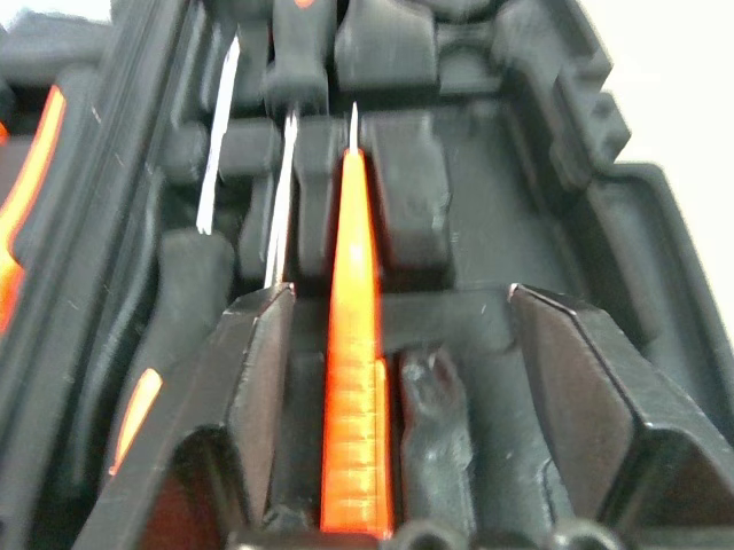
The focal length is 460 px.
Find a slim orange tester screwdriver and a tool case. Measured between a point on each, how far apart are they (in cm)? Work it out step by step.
Slim orange tester screwdriver: at (356, 480), depth ≈ 8.5 cm
Tool case: at (556, 348), depth ≈ 8.5 cm
Difference in the image plane ≈ 4.5 cm
Depth difference = 8.5 - 8.5 = 0.0 cm
Straight-line distance = sqrt(difference in the image plane^2 + depth difference^2) = sqrt(4.5^2 + 0.0^2) = 4.5 cm
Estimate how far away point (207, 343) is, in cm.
8.1
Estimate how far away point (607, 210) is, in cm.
11.0
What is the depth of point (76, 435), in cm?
9.3
